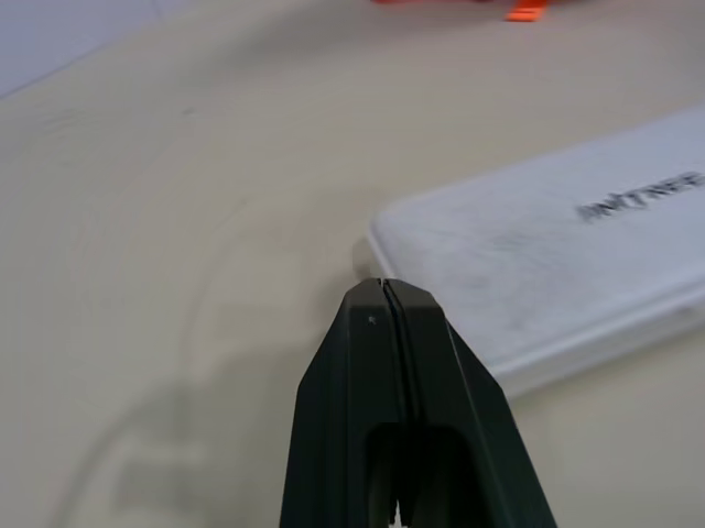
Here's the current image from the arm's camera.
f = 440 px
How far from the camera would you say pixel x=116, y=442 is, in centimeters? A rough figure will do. I'd say 16 cm.
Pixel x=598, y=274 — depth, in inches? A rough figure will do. It's roughly 5 in from the lens.
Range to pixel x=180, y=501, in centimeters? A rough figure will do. That's 14 cm.
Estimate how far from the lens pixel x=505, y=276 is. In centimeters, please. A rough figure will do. I'd estimate 13 cm.
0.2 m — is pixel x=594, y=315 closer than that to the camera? Yes.
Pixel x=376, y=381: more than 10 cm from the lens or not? No.
